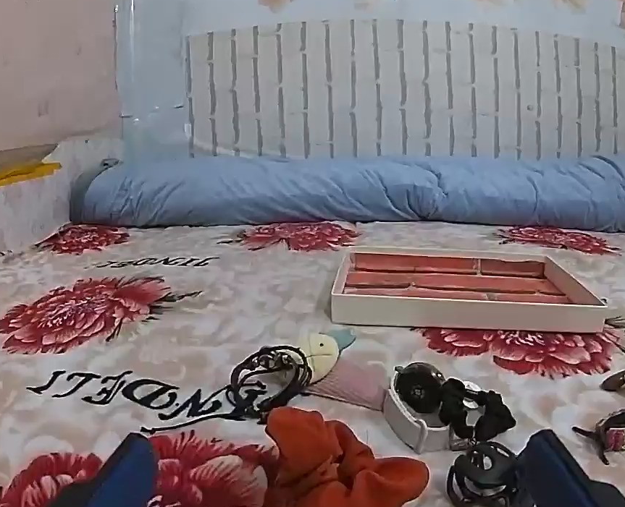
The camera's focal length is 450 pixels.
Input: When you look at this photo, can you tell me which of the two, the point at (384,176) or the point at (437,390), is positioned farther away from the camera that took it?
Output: the point at (384,176)
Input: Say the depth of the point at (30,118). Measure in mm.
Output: about 975 millimeters
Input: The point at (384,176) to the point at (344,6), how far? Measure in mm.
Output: about 715 millimeters
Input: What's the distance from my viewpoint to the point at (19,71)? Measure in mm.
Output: about 909 millimeters
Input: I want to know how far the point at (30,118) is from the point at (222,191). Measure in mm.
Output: about 575 millimeters
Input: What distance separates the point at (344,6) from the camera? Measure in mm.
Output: about 1365 millimeters
